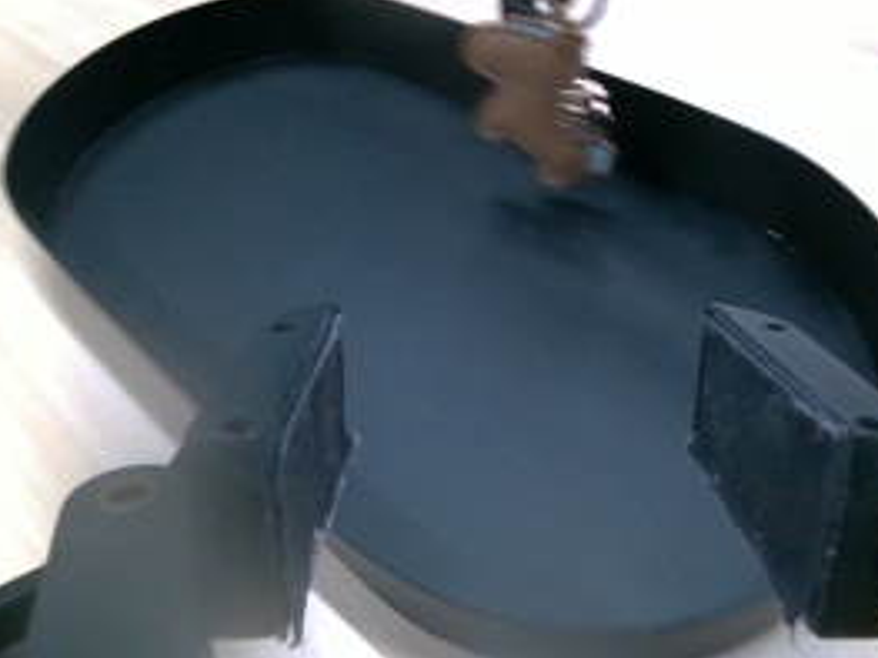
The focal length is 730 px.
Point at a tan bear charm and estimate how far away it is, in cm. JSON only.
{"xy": [542, 111], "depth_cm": 21.6}
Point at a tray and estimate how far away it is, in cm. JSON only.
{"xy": [255, 175], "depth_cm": 26.2}
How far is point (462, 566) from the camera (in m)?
0.162
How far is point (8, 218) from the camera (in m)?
0.261
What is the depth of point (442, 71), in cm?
27.3
